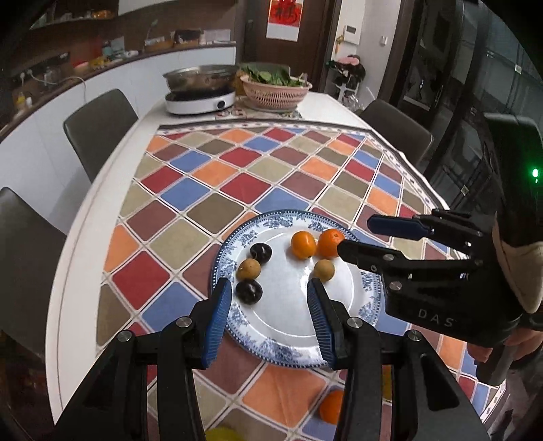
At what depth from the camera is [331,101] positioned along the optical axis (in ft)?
2.75

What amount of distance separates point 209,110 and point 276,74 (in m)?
0.32

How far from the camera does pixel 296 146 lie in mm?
473

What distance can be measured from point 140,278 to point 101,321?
0.275ft

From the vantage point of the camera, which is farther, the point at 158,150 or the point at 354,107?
the point at 354,107

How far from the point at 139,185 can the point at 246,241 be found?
24.9cm

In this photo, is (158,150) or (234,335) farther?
(158,150)

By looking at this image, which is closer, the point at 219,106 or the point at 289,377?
the point at 289,377

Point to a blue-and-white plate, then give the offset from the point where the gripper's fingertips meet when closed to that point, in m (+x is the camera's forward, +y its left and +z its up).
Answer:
(292, 349), offset (0.062, -0.024, -0.090)

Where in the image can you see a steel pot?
(200, 90)

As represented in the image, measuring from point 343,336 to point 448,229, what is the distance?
0.406 feet

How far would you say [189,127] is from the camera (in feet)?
1.65

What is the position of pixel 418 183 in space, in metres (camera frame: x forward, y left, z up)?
(0.460, -0.416, 0.131)

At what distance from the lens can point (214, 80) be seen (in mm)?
481

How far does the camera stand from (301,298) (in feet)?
0.78

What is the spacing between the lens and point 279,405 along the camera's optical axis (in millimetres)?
159

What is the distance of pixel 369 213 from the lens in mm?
349

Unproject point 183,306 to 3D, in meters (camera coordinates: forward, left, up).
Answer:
(0.218, 0.100, -0.089)

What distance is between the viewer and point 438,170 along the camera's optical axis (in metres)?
1.08
